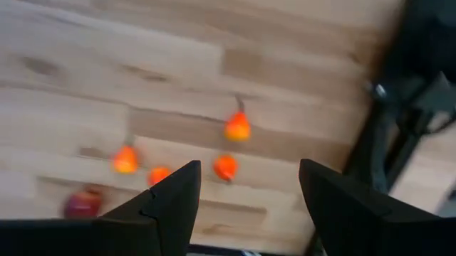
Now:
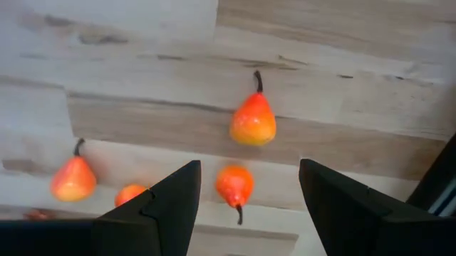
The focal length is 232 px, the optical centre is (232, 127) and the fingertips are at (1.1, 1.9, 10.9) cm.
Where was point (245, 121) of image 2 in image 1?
[233, 128]
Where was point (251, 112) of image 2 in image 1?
[236, 123]
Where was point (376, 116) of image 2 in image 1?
[309, 128]
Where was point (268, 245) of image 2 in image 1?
[245, 217]
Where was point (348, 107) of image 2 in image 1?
[293, 122]
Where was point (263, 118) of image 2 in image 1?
[243, 126]
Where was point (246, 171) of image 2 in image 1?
[232, 159]
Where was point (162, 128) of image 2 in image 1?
[183, 130]
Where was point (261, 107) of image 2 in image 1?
[242, 120]
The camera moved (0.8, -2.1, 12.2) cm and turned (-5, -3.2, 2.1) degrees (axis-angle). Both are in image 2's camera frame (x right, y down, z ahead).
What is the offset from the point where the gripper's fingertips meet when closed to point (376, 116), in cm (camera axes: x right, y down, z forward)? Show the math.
Same point in image 1: (309, 128)
Lens distortion: small
Without the rotation = (309, 128) rotated by (5, 3.2, -2.1) degrees = (324, 104)
Parallax in x = 324 − 376 = -52 px
Pixels from centre = 324 − 232 = 92 px
Depth = (focal length × move right − pixels from centre × move ahead) ÷ parallax = (232 × 0.8 − 92 × 12.2) ÷ (-52) = (185.6 − 1122.4) ÷ (-52) = -936.8 ÷ (-52) = 18.0 cm
Right of the camera = (x − centre x) × depth ÷ focal length = (376 − 232) × 18.0 ÷ 232 = 11.2 cm
Down from the camera = (y − centre y) × depth ÷ focal length = (116 − 127) × 18.0 ÷ 232 = -0.9 cm
Offset = (right, down, depth) − fingertips = (11.2, -0.9, 18.0) − (1.1, 1.9, 10.9) = (10.1, -2.8, 7.1) cm
Would closing now pinch that exact spot? no
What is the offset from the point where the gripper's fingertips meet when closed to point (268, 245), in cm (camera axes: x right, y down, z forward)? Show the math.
Same point in image 1: (245, 217)
Lens distortion: small
Without the rotation = (245, 217) rotated by (5, 3.2, -2.1) degrees = (260, 194)
Parallax in y = 194 − 245 = -51 px
Pixels from centre = 194 − 127 = 67 px
Depth = (focal length × move down − pixels from centre × move ahead) ÷ parallax = (232 × (-2.1) − 67 × 12.2) ÷ (-51) = (-487.2 − 817.4) ÷ (-51) = -1304.6 ÷ (-51) = 25.6 cm
Right of the camera = (x − centre x) × depth ÷ focal length = (268 − 232) × 25.6 ÷ 232 = 4.0 cm
Down from the camera = (y − centre y) × depth ÷ focal length = (245 − 127) × 25.6 ÷ 232 = 13.0 cm
Offset = (right, down, depth) − fingertips = (4.0, 13.0, 25.6) − (1.1, 1.9, 10.9) = (2.9, 11.1, 14.7) cm
Would closing now pinch that exact spot? no
